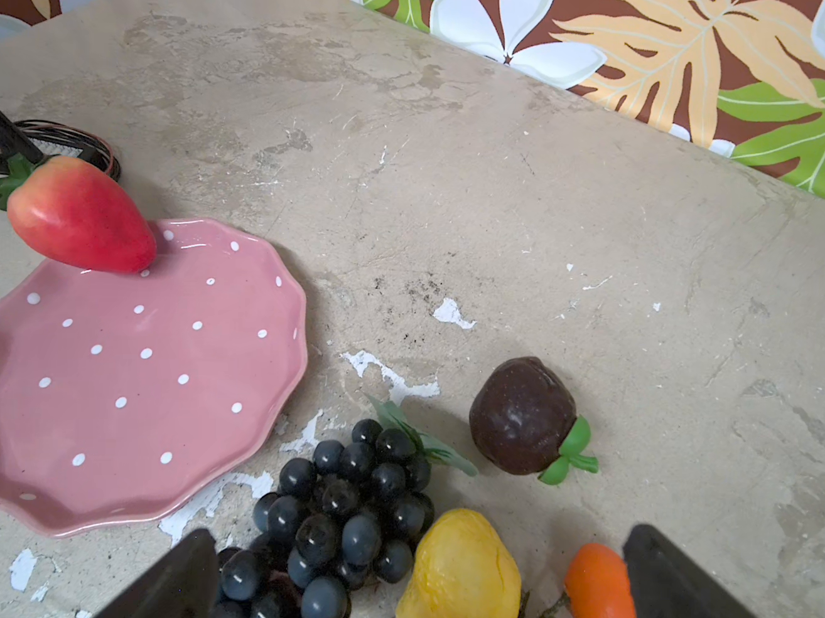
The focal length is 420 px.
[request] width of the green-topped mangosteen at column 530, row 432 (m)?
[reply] 0.054 m
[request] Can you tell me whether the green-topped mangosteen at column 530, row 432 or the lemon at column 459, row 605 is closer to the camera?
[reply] the lemon
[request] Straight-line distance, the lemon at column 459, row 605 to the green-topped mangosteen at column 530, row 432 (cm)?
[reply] 8.1 cm
